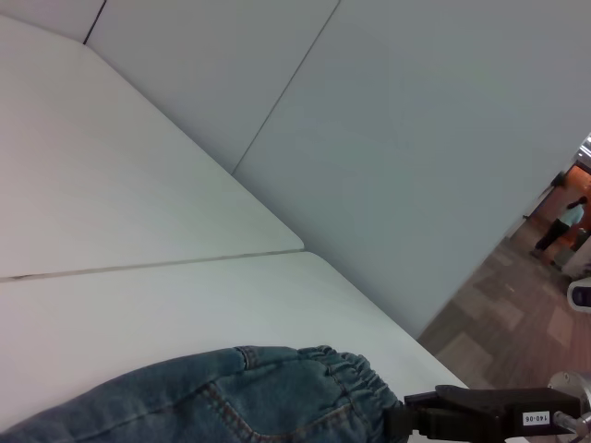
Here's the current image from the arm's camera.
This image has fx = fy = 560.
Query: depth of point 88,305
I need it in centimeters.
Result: I'd estimate 42.6 centimeters.
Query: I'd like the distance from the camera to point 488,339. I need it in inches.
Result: Estimated at 127.2 inches.
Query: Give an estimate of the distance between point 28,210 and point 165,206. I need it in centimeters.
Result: Best guess: 18.7 centimeters.
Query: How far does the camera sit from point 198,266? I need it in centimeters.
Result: The depth is 57.6 centimeters.
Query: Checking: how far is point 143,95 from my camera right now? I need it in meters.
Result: The camera is 0.976 meters from point 143,95.
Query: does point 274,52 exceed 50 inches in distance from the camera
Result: no
